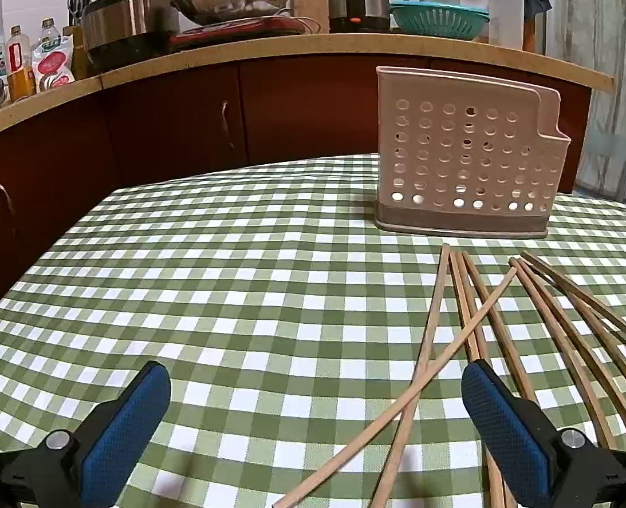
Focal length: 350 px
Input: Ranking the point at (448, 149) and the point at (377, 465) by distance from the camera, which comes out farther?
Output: The point at (448, 149)
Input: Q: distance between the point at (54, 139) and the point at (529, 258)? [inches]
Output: 31.7 in
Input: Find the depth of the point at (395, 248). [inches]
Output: 11.7 in
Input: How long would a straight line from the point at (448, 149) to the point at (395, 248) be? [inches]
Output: 3.8 in
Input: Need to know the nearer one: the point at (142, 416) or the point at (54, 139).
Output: The point at (142, 416)
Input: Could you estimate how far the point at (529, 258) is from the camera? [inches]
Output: 10.5 in
